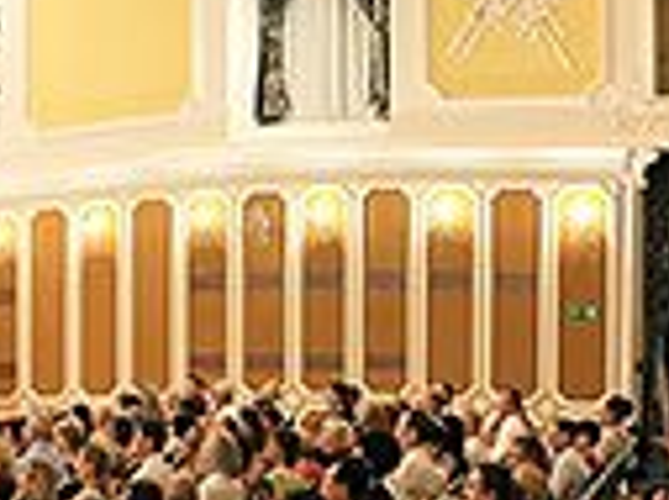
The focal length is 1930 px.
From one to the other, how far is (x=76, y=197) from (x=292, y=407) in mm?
3121

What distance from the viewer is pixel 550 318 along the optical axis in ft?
48.7

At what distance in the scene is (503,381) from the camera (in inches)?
591

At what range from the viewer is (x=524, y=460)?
8746mm

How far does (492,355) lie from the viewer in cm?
1500

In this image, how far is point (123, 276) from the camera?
16567 millimetres

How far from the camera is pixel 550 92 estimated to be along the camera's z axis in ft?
48.6

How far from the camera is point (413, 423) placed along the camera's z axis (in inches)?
401

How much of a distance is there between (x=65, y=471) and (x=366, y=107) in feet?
22.4

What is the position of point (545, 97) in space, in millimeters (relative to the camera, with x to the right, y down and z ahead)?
(1638, -1172, 14808)

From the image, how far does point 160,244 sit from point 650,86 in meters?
4.34

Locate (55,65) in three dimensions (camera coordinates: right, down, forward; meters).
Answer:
(-2.26, -1.56, 17.20)

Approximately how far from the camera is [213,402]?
1344 cm

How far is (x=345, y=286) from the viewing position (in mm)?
15331

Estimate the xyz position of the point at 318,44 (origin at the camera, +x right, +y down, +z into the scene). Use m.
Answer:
(-0.07, -1.64, 15.85)
